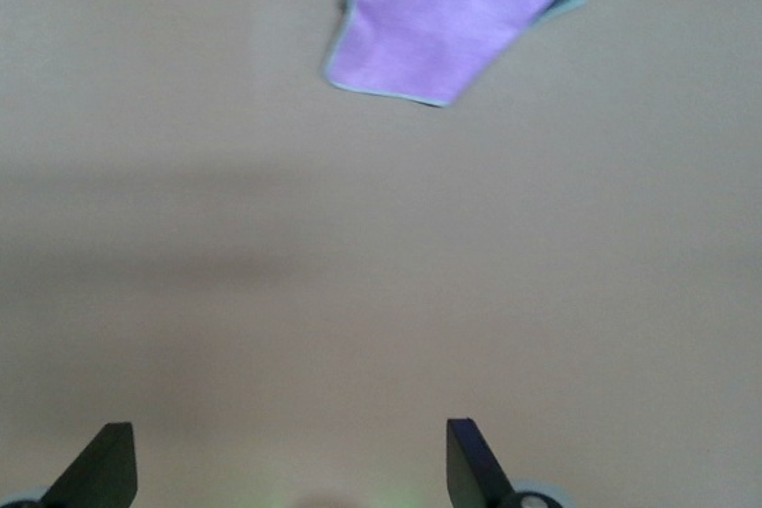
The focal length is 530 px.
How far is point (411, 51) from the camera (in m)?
0.571
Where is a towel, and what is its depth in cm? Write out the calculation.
Location: (452, 25)
Edges: (327, 56), (541, 20)
Size in pixels = √((541 - 327)² + (56 - 20)²) = 217 px
Actual size ≈ 23.4 cm
Depth = focal length · actual size / size in pixels = 530 · 23.4 / 217 = 57.2 cm
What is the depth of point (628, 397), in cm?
67.4
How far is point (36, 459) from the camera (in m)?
0.696
